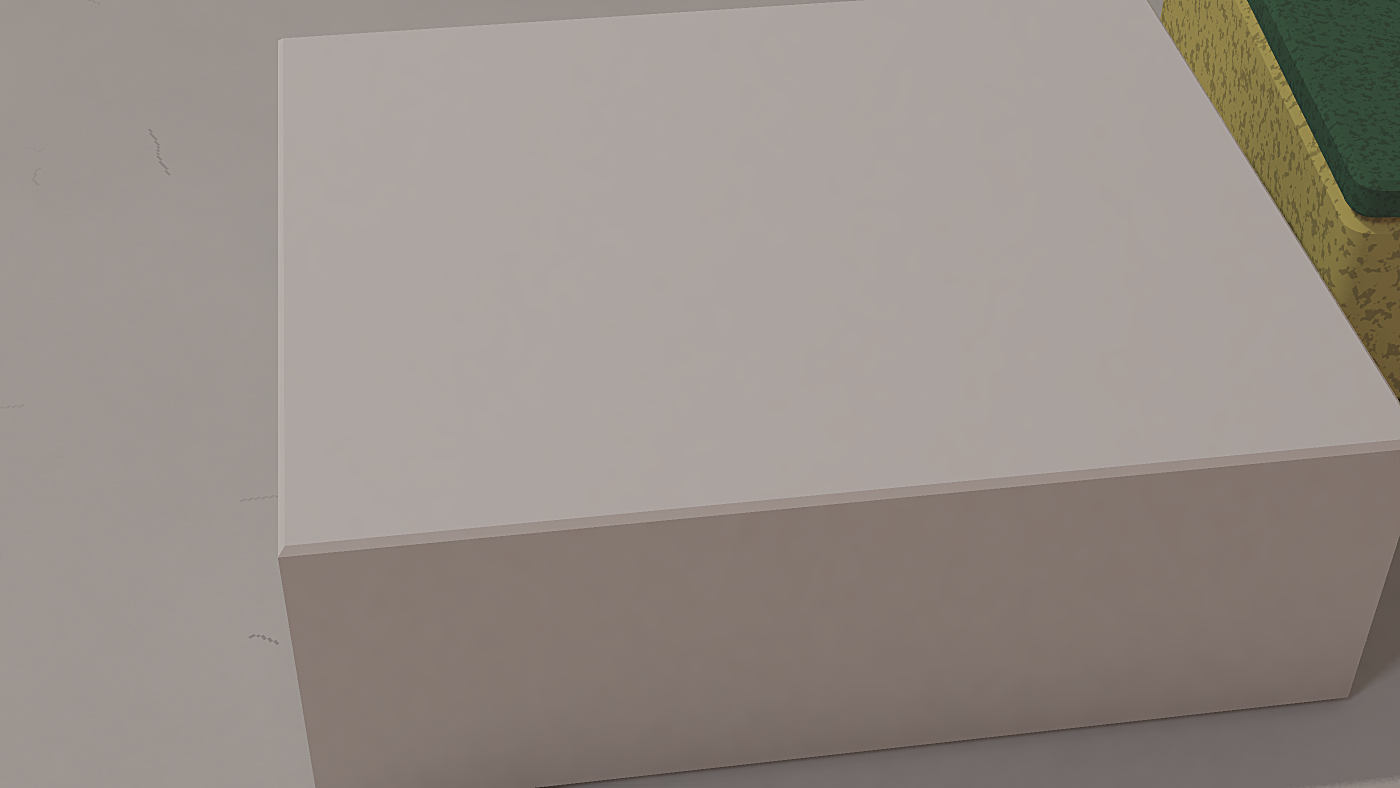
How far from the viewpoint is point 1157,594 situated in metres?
0.240

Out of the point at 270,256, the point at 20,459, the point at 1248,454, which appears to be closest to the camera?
the point at 1248,454

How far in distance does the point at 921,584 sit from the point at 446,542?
5.4 centimetres

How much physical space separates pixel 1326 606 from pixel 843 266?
0.070m

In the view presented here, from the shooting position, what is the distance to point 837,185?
10.52 inches

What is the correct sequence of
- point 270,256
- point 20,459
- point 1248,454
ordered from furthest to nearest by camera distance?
1. point 270,256
2. point 20,459
3. point 1248,454

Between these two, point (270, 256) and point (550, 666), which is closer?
point (550, 666)

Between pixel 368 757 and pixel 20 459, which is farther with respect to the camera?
pixel 20 459

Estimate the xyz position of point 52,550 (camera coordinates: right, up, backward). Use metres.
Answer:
(-0.085, -0.021, -0.276)

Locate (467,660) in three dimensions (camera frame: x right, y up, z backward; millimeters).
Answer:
(-26, -29, -230)

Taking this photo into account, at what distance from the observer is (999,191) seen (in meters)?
0.267

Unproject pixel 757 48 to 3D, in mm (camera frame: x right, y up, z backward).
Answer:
(8, 48, -292)

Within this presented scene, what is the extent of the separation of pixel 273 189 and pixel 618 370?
121mm

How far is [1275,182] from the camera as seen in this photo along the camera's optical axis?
311 millimetres

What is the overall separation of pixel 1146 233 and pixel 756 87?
0.190 ft

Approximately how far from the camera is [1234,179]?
0.269m

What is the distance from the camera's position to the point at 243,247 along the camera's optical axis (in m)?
0.327

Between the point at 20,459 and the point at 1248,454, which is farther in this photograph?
the point at 20,459

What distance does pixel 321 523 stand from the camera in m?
0.219

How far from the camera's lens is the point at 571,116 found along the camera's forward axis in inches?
10.97

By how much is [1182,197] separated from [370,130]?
105mm

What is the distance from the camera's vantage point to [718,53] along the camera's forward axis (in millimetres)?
291

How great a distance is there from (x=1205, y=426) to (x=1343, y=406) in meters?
0.017
